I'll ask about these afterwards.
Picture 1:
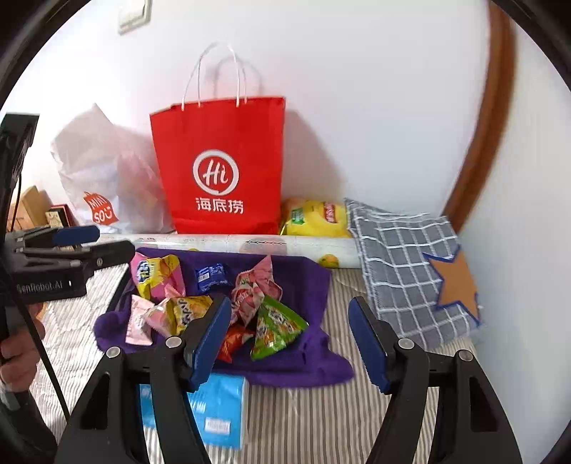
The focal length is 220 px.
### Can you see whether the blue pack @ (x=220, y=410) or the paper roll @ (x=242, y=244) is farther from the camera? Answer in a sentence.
The paper roll is more distant.

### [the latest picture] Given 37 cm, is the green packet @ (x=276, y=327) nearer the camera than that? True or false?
true

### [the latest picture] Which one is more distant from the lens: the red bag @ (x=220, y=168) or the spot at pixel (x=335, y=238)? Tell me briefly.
Farther: the spot at pixel (x=335, y=238)

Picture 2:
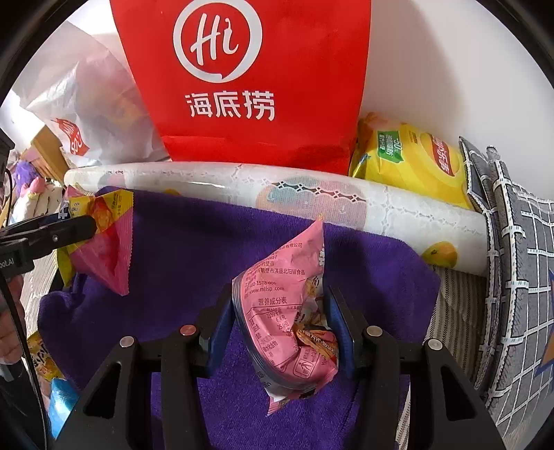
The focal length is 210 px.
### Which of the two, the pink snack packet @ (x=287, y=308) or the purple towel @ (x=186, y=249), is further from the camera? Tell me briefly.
Probably the purple towel.

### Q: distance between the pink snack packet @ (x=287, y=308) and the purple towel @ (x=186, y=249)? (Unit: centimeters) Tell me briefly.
Approximately 12.7 cm.

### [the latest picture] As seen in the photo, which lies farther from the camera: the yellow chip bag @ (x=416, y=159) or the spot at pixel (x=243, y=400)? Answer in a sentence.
The yellow chip bag @ (x=416, y=159) lies farther out.

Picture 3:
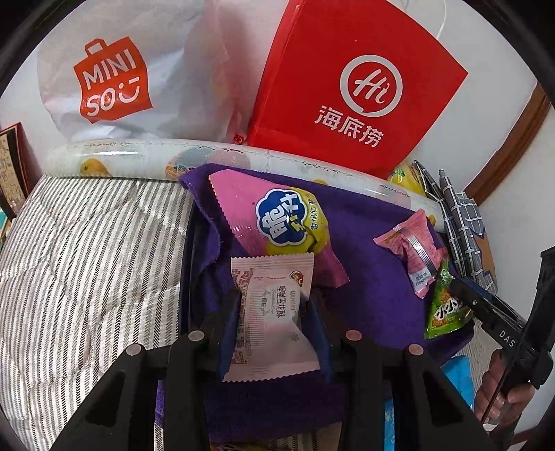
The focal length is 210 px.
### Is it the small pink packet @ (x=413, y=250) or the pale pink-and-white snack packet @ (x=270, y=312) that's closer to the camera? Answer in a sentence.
The pale pink-and-white snack packet is in front.

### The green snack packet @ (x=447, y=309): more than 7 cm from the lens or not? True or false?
true

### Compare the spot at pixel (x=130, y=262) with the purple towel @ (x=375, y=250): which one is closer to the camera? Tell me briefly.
The spot at pixel (x=130, y=262), by the look of it.

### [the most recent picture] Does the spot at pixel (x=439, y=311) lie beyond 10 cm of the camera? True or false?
true

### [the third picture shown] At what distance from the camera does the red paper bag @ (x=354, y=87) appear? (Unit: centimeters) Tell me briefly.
Roughly 18.4 cm from the viewpoint.

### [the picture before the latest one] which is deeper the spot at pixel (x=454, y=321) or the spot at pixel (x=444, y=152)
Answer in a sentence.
The spot at pixel (x=444, y=152) is the farther one.

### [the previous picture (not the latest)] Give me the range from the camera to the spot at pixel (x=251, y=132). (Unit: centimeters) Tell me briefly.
Approximately 17.5 cm.

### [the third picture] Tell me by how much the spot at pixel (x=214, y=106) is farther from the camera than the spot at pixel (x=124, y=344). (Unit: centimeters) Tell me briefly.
by 8.4 cm

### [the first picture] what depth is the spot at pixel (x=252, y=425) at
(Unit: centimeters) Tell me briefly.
Around 19.8 cm.

